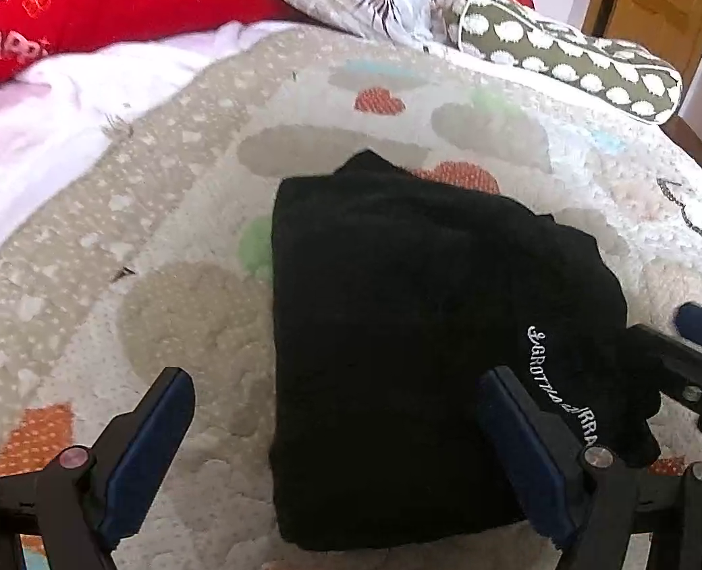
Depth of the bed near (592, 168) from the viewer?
The bed near (592, 168) sits about 14.3 inches away.
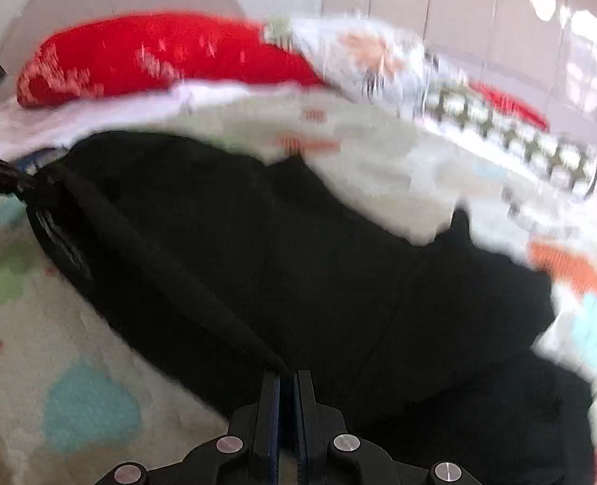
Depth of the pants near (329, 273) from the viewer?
The pants near (329, 273) sits about 7.5 inches away.
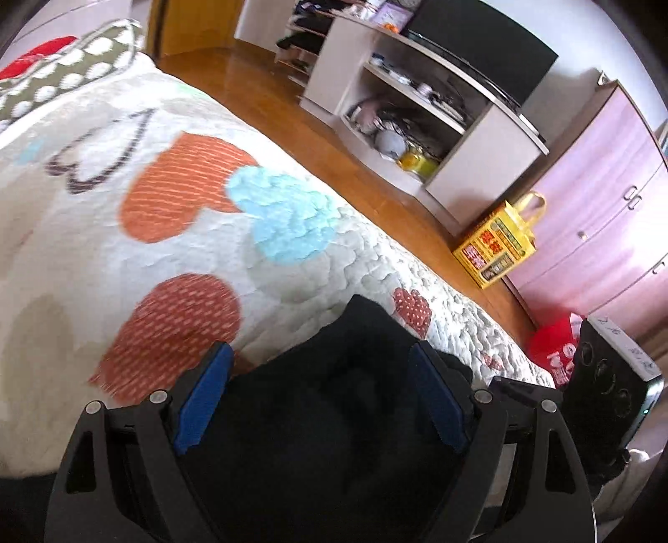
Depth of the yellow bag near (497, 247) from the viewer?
The yellow bag near (497, 247) sits about 36.0 inches away.
